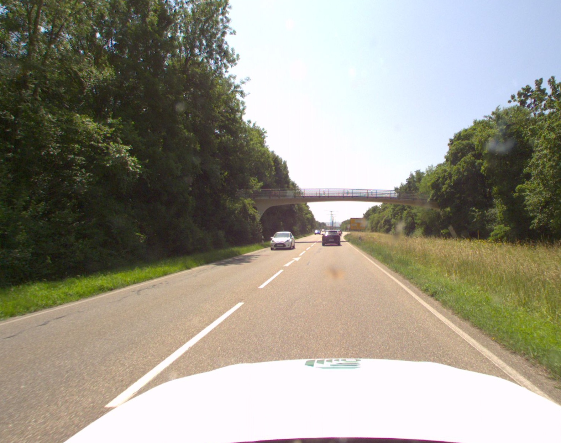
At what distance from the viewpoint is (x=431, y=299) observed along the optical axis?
711cm

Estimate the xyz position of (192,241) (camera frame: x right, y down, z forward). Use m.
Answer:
(-5.36, 1.25, 22.78)

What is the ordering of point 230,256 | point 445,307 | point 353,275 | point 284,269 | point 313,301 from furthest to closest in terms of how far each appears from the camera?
point 230,256 → point 284,269 → point 353,275 → point 313,301 → point 445,307

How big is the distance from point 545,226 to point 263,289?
28720 millimetres

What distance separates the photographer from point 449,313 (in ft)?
19.0

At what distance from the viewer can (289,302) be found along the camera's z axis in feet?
24.3

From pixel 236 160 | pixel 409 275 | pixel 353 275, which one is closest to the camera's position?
pixel 409 275

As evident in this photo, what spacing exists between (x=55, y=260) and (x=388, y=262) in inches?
486

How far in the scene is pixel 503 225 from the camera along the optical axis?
2900cm

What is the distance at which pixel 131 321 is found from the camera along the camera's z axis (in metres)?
6.51

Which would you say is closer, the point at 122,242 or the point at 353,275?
the point at 353,275

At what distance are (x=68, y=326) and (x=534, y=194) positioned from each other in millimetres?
28492

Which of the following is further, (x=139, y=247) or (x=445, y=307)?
(x=139, y=247)

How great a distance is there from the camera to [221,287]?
991 cm

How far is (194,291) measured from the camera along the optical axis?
925 cm

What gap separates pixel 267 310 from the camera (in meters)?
6.80

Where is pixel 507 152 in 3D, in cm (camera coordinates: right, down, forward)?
(2126, -641, 2967)

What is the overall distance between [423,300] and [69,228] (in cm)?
1312

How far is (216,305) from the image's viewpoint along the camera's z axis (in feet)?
24.4

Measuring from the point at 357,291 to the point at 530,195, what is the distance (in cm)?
2405

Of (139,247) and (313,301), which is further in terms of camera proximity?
(139,247)

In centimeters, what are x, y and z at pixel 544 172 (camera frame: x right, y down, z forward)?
(1771, -322, 2086)

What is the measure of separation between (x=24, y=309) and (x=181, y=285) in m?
3.63
